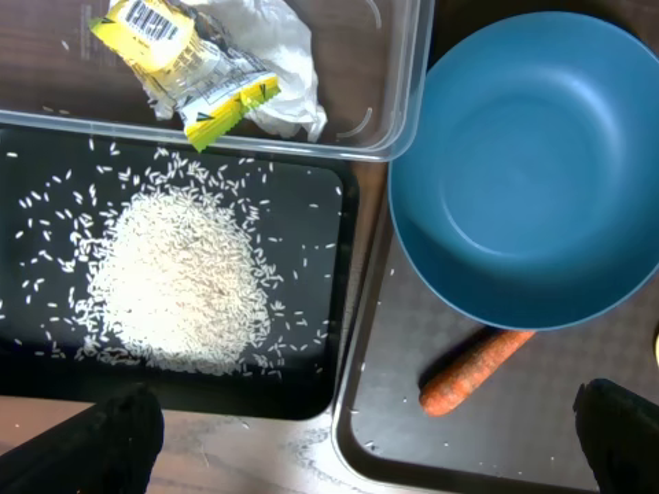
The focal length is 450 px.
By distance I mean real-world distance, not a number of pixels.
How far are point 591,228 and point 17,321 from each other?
0.436 meters

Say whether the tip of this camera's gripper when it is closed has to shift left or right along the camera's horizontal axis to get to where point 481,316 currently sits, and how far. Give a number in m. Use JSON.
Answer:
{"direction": "right", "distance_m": 0.097}

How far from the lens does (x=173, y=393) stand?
1.130 ft

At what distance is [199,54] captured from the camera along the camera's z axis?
248 millimetres

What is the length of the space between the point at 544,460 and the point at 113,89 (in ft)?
1.454

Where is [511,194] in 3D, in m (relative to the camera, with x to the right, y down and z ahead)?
(0.136, -0.039, 0.322)

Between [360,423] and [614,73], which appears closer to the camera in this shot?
[614,73]

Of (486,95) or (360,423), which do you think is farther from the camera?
(360,423)

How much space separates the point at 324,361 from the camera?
1.154 feet

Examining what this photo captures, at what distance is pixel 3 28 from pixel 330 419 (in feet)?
1.188

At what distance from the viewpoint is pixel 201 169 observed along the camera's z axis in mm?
326

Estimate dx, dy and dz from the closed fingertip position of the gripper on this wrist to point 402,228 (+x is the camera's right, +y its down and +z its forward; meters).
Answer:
(0.042, -0.046, 0.195)

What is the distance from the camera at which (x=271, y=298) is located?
343mm

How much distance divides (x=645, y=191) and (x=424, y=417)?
0.238m

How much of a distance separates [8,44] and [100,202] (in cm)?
11.9

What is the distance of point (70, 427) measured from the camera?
0.077 meters

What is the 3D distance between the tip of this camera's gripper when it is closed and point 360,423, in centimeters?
28.7

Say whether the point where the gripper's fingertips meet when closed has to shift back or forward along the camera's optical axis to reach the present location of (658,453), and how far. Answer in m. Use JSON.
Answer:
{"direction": "back", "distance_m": 0.033}

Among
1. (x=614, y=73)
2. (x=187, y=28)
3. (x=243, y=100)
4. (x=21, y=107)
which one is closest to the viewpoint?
(x=243, y=100)

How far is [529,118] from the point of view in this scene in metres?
0.312

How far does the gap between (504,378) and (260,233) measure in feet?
0.737

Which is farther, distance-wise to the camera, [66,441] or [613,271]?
[613,271]

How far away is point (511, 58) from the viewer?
29.3 centimetres

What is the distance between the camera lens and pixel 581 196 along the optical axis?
0.321m

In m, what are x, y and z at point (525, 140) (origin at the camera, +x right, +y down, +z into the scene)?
(0.143, -0.078, 0.315)

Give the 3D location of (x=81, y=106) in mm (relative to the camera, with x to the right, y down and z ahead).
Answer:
(-172, -98, 324)

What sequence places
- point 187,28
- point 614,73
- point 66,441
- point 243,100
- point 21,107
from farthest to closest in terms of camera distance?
point 21,107, point 614,73, point 187,28, point 243,100, point 66,441
